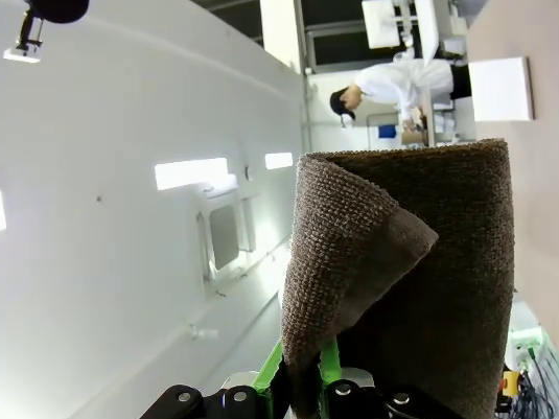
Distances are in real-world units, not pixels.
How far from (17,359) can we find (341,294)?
183.3 cm

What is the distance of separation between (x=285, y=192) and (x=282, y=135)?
0.766m

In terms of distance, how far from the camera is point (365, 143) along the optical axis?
595.3 cm

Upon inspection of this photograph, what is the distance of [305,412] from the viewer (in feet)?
0.388

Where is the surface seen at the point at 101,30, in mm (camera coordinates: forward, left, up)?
(1975, 1078, 1098)

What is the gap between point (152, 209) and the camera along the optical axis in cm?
241.5

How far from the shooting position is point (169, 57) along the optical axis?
8.674 ft

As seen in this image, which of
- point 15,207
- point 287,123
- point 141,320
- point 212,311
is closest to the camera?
point 15,207

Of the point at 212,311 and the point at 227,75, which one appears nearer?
the point at 212,311

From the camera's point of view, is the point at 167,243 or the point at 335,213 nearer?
the point at 335,213

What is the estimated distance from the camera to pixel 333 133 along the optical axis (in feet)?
19.794

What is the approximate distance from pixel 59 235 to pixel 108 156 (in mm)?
579

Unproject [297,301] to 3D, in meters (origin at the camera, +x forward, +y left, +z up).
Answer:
(0.116, -0.005, -0.028)

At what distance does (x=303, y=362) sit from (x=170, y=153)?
8.823 ft

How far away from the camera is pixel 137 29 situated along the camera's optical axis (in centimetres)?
228.5

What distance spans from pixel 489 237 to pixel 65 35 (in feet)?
7.383

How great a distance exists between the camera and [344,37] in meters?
5.642

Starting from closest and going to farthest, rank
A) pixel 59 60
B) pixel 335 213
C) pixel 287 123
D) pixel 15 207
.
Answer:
pixel 335 213, pixel 15 207, pixel 59 60, pixel 287 123

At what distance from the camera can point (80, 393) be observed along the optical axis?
164.9 cm

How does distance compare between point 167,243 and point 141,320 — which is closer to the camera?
point 141,320

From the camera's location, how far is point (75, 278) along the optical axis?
1.767 m

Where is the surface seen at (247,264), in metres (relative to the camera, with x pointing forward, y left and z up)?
(3.697, 0.318, -0.539)

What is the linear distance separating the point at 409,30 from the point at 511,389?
4.548 metres
